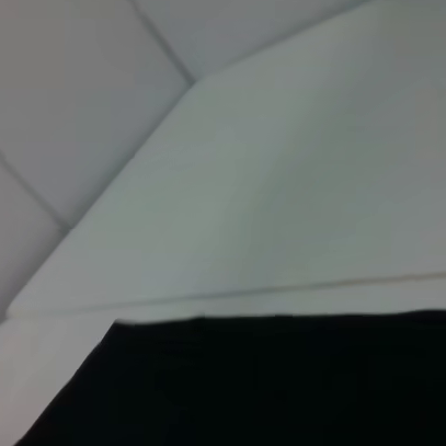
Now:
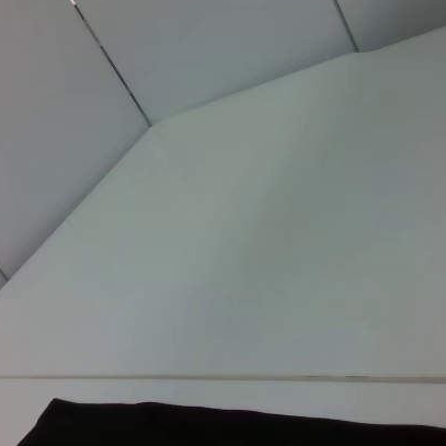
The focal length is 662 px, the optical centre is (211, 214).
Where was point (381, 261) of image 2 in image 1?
[401, 181]
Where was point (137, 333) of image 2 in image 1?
[185, 264]
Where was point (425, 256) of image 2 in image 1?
[441, 173]
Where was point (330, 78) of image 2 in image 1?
[360, 22]
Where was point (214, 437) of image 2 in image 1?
[253, 338]
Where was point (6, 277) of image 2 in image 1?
[66, 230]
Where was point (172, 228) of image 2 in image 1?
[214, 173]
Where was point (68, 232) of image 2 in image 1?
[120, 186]
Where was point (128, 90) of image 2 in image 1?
[169, 51]
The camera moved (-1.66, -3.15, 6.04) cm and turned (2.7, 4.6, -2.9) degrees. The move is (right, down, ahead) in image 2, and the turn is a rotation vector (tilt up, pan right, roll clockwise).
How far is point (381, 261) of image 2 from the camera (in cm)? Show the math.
Match in image 1: (401, 181)
Lens distortion: small
Corrected for the turn = (401, 181) rotated by (-2.7, -4.6, 2.9) degrees = (345, 221)
Parallax in y = 221 - 261 = -40 px
Pixels from centre = 221 - 214 = 7 px
Depth = (focal length · move down - pixels from centre · move ahead) / parallax = (662 · (-3.15) - 7 · 6.04) / (-40) = (-2085.3 - 42.28) / (-40) = -2127.58 / (-40) = 53.2 cm
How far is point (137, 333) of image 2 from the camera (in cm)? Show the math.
Match in image 1: (185, 264)
Lens distortion: small
Corrected for the turn = (185, 264) rotated by (-2.7, -4.6, 2.9) degrees = (128, 293)
Parallax in y = 293 - 333 = -40 px
Pixels from centre = 293 - 214 = 79 px
Depth = (focal length · move down - pixels from centre · move ahead) / parallax = (662 · (-3.15) - 79 · 6.04) / (-40) = (-2085.3 - 477.16) / (-40) = -2562.46 / (-40) = 64.1 cm
